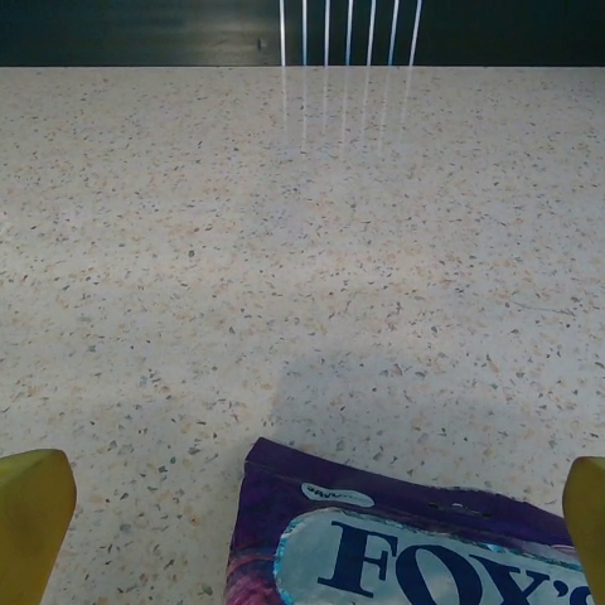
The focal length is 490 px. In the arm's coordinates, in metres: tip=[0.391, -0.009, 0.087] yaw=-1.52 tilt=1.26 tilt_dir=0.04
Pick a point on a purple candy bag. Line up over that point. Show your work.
Purple candy bag: pixel (328, 532)
Going straight down, the gripper lands at: (312, 561)
Gap right in the picture ≈ 0.003 m
Gap up in the picture ≈ 0.009 m
Picture right, in the arm's axes = (cos(yaw), sin(yaw)) = (cos(-1.52), sin(-1.52)) = (0.051, -0.999)
Picture up, in the arm's axes = (-sin(yaw), cos(yaw)) = (0.999, 0.051)
Move = gap right * picture right + gap up * picture up = 0.003 * (0.051, -0.999) + 0.009 * (0.999, 0.051) = (0.009, -0.003) m
Goal = tip + move = (0.391, -0.009) + (0.009, -0.003) = (0.400, -0.012) m
Distance to move = sqrt(0.009^2 + (-0.003)^2) = 0.009 m
Already lined up (within 0.02 m)? 0.009 < 0.02, so yes
